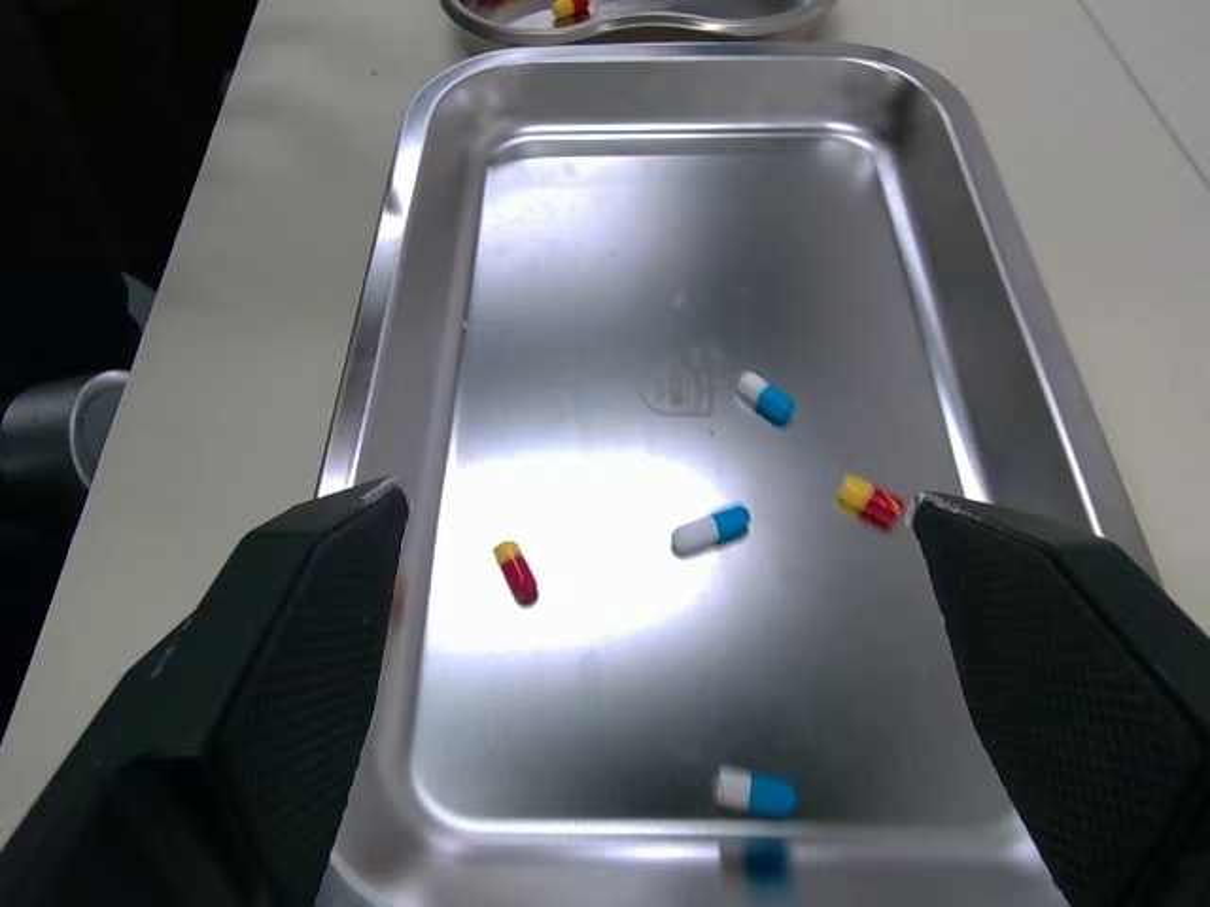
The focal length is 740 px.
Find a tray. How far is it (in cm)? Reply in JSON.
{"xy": [624, 227], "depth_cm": 28.2}
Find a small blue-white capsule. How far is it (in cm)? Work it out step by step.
Pixel: (766, 397)
Edge pixels: (739, 378), (790, 416)
Size in the image = sqrt((790 - 739)**2 + (416 - 378)**2) = 64 px
Physical size ~ 2.2 cm
Depth = focal length * physical size / size in the image = 740 * 2.2 / 64 = 25.4 cm
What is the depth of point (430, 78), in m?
0.33
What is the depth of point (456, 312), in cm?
25.7
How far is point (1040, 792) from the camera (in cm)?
7.5
